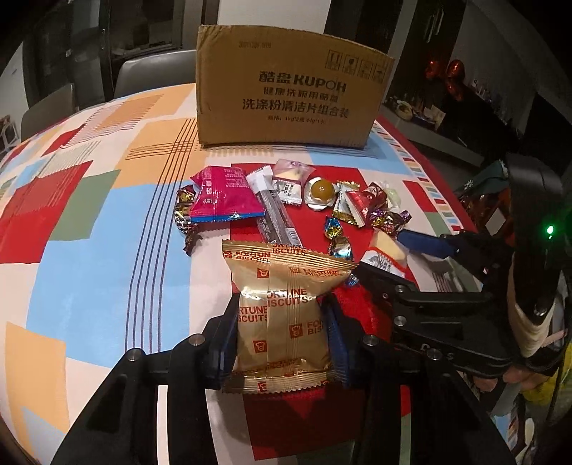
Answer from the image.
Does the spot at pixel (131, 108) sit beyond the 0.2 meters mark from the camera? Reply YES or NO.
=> YES
